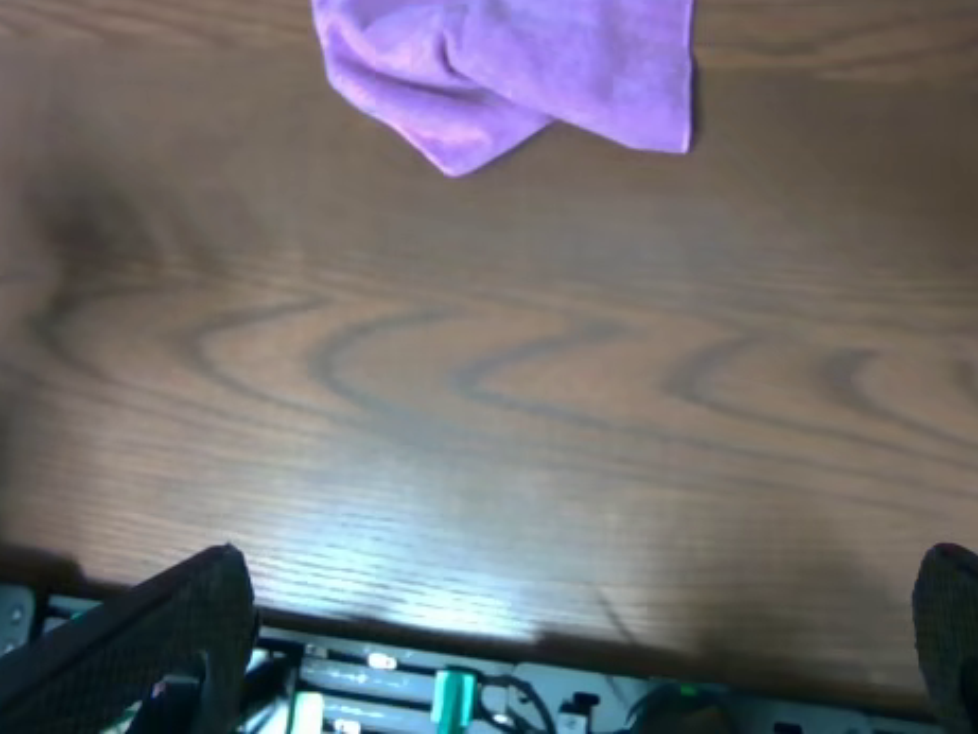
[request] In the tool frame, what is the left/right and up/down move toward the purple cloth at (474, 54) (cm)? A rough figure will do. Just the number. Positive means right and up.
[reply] -6, 6
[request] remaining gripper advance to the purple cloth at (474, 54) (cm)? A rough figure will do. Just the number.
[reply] 39
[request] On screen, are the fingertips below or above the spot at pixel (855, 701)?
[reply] above
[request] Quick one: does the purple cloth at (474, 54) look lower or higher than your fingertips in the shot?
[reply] higher
